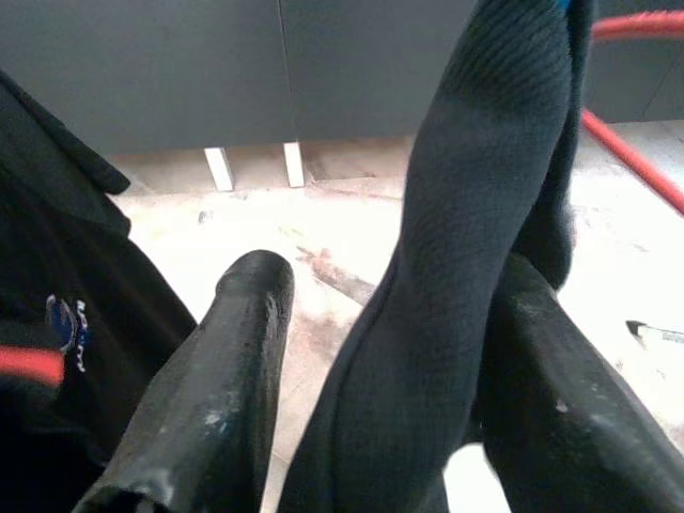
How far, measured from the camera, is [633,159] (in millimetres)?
205

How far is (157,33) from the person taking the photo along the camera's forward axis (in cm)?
68.0

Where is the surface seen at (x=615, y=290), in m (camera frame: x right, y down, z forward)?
(0.562, 0.064, 0.871)

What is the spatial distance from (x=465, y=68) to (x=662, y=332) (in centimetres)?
96.6

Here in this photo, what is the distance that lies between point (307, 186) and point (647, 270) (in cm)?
78.4

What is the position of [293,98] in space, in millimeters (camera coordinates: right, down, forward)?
(-89, -297, 792)

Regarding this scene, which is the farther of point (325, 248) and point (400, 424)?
point (325, 248)

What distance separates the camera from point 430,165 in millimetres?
65

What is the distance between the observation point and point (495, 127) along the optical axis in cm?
6.1

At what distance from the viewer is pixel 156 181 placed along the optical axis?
109.4 centimetres

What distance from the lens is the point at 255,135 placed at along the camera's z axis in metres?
0.85

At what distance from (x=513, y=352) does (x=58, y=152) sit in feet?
1.14

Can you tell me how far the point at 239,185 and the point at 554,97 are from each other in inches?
42.45

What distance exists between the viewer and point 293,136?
85.2cm

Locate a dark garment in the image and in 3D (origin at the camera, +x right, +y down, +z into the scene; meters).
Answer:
(470, 214), at (0.018, -0.006, 0.061)

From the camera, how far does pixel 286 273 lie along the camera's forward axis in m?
0.10

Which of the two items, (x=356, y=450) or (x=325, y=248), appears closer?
(x=356, y=450)

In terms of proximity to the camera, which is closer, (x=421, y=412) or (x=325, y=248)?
(x=421, y=412)
